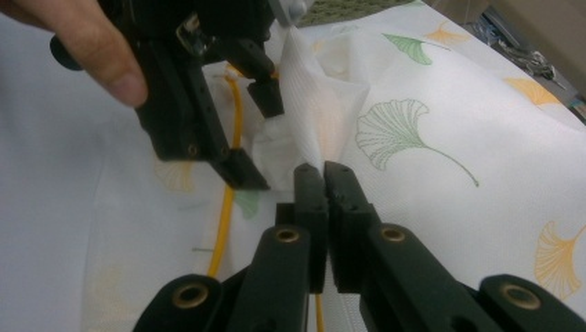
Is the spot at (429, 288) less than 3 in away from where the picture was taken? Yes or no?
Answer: Yes.
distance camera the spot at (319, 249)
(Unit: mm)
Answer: 82
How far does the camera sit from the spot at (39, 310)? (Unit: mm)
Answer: 160
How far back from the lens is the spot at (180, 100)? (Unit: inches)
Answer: 5.0
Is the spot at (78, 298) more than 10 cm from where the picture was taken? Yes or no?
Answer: Yes.
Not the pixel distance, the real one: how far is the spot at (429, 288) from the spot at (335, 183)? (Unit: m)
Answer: 0.046
